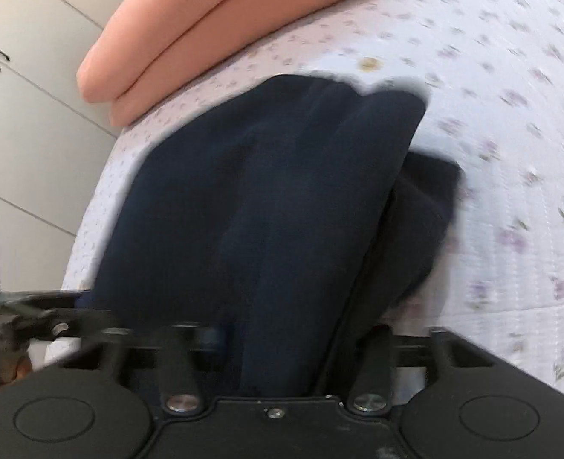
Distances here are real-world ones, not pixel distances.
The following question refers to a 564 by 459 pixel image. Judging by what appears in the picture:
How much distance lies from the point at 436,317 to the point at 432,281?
0.018 metres

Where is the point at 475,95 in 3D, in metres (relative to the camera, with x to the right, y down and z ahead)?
(0.121, -0.084, 0.159)

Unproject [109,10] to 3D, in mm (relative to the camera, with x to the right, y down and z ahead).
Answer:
(-838, -1066, 1097)

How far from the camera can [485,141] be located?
0.479ft

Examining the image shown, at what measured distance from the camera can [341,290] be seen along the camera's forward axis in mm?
93

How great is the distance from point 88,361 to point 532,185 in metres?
0.196

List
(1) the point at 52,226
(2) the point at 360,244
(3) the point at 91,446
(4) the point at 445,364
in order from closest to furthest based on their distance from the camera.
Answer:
(3) the point at 91,446, (4) the point at 445,364, (2) the point at 360,244, (1) the point at 52,226

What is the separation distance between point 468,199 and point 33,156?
4.325 feet

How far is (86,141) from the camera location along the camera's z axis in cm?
110.0

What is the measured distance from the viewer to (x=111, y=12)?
1.108 m

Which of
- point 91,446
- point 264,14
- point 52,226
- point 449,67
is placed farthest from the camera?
point 52,226

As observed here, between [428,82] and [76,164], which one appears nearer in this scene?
[428,82]

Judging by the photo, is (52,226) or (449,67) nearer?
(449,67)

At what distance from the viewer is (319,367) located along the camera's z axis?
89 millimetres

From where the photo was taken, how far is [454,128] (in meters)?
0.163

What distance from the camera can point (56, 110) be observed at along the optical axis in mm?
984

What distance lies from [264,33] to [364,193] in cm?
35.3

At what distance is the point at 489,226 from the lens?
0.132m

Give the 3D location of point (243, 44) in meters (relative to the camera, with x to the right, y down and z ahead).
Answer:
(-0.051, -0.248, 0.373)

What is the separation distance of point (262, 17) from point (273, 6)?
21 mm

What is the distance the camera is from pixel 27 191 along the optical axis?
2.910 ft

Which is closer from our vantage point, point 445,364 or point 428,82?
point 445,364

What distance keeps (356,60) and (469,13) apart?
4.47 inches
